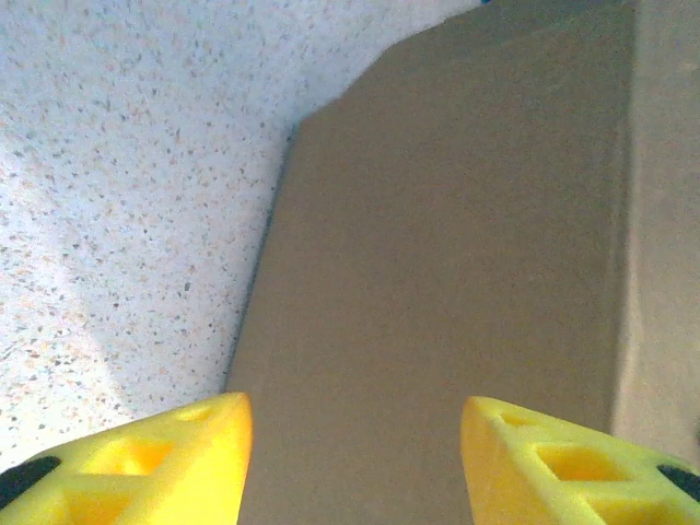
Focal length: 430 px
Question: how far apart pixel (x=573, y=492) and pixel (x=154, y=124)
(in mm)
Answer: 274 mm.

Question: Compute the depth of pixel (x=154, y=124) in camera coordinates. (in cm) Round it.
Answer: 26 cm.

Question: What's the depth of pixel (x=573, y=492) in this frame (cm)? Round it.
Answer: 6 cm.

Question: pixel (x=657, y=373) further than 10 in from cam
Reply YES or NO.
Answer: NO.

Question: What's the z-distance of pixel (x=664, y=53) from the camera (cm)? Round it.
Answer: 15 cm.

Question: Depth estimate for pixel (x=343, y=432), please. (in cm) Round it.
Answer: 19 cm.

